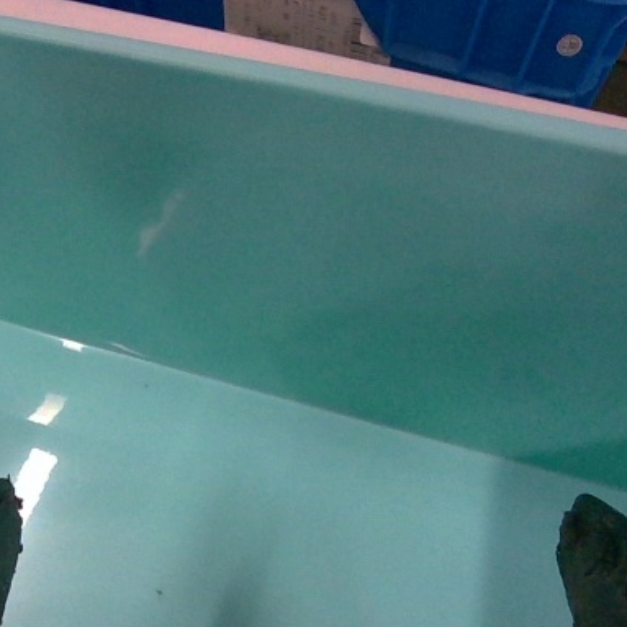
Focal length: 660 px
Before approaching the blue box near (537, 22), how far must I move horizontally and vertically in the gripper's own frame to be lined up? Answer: 0.123 m right, 0.055 m up
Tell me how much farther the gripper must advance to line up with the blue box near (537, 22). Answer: approx. 0.246 m
